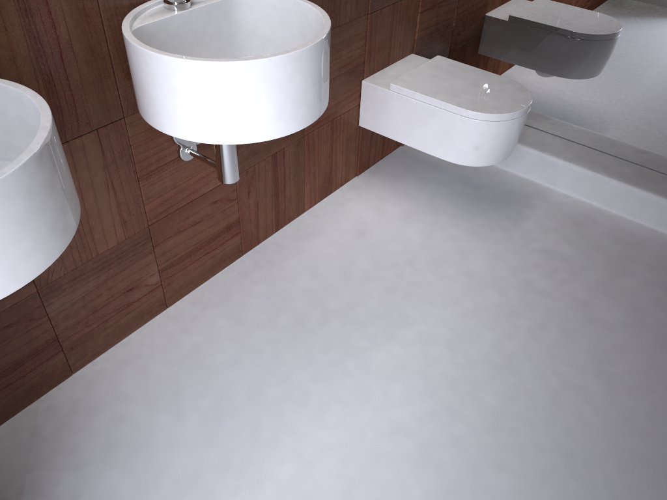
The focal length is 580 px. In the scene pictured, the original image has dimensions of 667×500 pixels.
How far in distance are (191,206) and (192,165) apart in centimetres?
12

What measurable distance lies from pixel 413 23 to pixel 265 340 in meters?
1.29

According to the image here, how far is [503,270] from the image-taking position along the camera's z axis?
1.92 m

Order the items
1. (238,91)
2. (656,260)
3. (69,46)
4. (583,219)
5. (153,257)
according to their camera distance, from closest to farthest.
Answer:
(238,91) < (69,46) < (153,257) < (656,260) < (583,219)

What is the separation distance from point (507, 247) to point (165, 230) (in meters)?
1.15

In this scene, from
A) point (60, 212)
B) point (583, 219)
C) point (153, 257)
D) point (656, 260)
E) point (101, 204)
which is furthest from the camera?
point (583, 219)

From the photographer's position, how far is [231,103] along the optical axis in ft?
3.49

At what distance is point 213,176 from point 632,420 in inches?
51.1

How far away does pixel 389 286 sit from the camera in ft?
6.04

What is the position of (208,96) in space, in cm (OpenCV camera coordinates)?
(-23, -28, 105)

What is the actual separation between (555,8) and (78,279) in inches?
72.9

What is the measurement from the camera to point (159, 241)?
158 cm

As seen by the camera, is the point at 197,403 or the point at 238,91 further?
the point at 197,403

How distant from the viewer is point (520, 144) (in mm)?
2294

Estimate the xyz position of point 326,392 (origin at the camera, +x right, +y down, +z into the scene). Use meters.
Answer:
(-0.02, 0.38, 1.53)

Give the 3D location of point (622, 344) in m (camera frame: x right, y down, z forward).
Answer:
(0.85, 0.28, 1.69)

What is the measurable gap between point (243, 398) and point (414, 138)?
106 centimetres

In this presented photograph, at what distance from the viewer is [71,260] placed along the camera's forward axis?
138cm

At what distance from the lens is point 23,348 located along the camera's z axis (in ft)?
4.51

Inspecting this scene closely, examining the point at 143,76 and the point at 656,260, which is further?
the point at 656,260

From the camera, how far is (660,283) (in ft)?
6.21

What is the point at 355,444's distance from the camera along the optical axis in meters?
1.42

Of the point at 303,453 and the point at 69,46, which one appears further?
the point at 303,453
